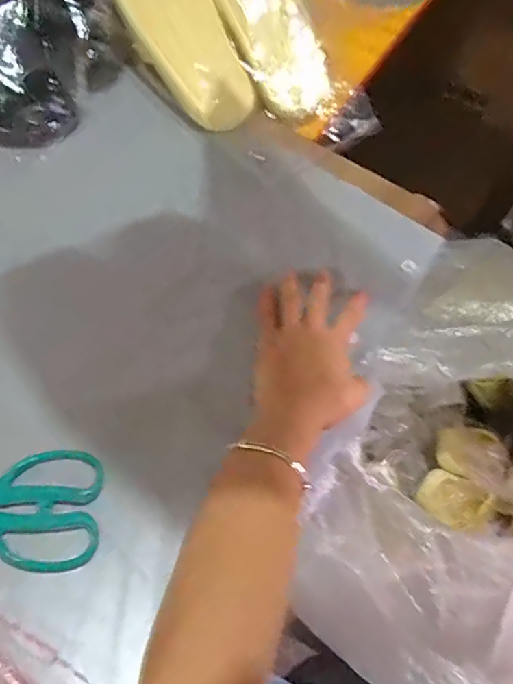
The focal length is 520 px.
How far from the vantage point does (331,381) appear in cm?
42.1

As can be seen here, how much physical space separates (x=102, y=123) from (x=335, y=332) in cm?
37.2

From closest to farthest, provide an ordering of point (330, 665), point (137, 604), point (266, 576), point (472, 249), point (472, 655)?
point (266, 576) → point (137, 604) → point (330, 665) → point (472, 655) → point (472, 249)

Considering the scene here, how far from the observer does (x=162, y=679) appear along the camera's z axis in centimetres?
21.4

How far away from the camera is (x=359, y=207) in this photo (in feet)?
1.802

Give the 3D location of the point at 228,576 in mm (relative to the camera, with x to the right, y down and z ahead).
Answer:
(-14, 118, 255)

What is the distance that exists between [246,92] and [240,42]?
63 mm

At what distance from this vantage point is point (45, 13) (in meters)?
0.534

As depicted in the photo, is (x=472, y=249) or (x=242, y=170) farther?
(x=472, y=249)

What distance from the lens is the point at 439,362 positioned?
0.745 m

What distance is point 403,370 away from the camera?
2.455ft

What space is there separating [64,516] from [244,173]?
373 millimetres

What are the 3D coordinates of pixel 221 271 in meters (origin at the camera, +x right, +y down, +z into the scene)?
(-0.033, -0.066, 0.488)

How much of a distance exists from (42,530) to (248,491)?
0.167 metres

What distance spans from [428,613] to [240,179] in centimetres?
61.3

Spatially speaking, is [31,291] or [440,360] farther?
[440,360]

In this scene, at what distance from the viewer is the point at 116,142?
59.9 cm

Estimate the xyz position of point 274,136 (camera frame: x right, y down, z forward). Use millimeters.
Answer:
(19, -221, 569)

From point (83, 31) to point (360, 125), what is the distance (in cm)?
31.8

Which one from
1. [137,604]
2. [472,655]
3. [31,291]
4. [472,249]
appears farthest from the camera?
[472,249]

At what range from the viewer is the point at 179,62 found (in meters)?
0.571

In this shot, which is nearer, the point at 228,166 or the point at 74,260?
the point at 74,260

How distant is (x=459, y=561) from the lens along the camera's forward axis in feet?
2.422
